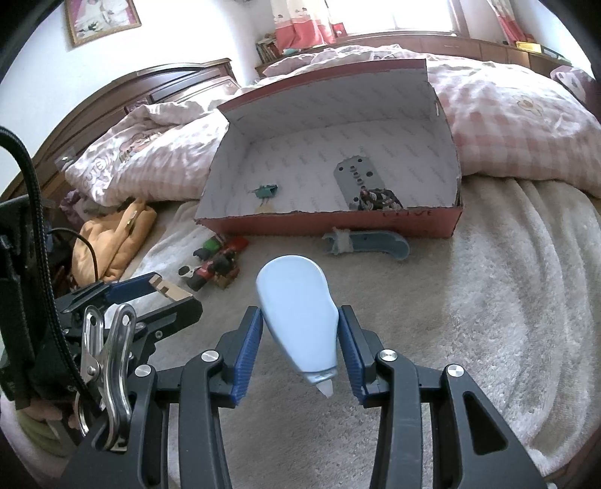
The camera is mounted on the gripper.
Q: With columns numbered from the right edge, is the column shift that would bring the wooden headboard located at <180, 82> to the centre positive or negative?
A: negative
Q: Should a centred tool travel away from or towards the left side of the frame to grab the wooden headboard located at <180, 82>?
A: towards
